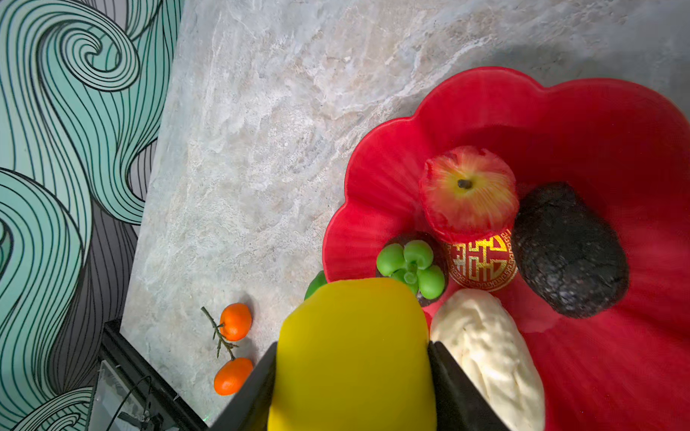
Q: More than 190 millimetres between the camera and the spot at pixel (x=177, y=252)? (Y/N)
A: Y
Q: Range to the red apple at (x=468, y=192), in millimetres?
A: 160 millimetres
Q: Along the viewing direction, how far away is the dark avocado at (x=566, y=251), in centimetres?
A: 14.5 centimetres
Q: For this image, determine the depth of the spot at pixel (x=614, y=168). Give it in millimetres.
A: 155 millimetres
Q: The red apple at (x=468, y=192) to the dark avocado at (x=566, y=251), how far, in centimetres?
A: 6.3 centimetres
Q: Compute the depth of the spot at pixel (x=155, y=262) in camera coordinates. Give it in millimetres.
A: 471 millimetres
